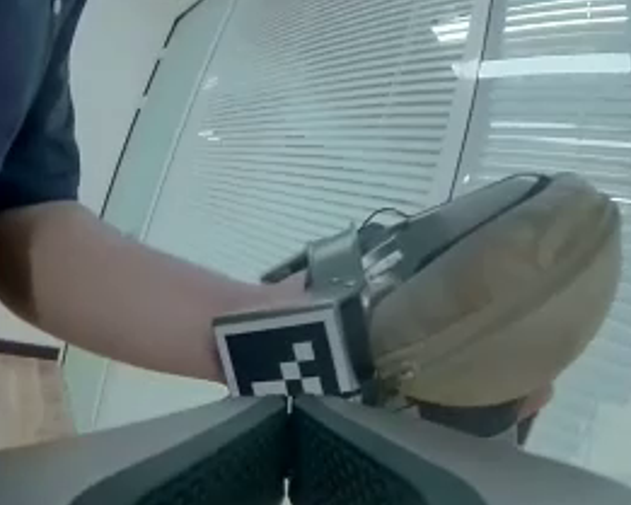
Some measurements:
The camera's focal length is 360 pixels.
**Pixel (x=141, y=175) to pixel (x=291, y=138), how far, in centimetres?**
106.5 centimetres

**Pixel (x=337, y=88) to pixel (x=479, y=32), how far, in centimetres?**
32.5 centimetres

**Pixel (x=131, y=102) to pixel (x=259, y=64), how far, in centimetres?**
138.0 centimetres

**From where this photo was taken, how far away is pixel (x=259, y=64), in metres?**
1.024 metres

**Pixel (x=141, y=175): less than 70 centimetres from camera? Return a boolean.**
False

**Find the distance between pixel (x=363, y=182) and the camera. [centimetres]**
64.6 centimetres

